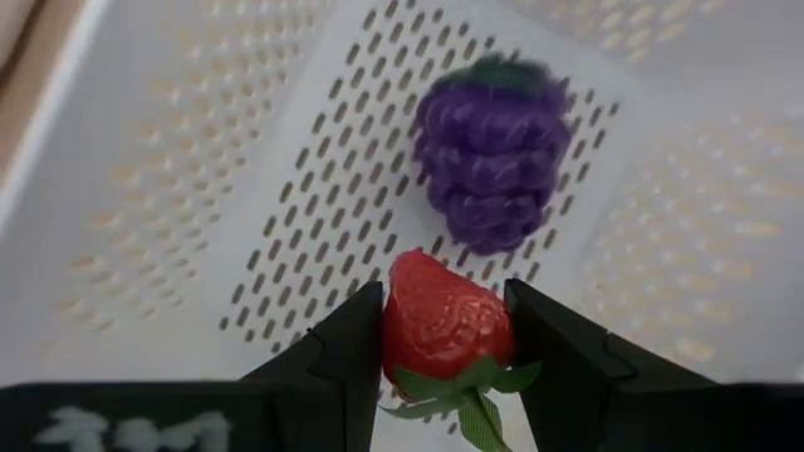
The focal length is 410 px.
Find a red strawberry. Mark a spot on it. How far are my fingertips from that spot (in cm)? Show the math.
Where the fingertips would meet: at (443, 297), depth ~ 10.9 cm
Red strawberry: at (447, 328), depth ~ 8.6 cm
Ahead = object depth - fingertip depth = 8.6 - 10.9 = -2.3 cm
Right of the fingertips ~ -0.1 cm
Down from the fingertips ~ 0.3 cm
Distance = sqrt(ahead**2 + right**2 + down**2) = sqrt((-2.3)**2 + (-0.1)**2 + 0.3**2) = 2.3 cm
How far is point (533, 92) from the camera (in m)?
0.111
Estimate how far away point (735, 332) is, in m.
0.171
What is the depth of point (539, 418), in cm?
8.1
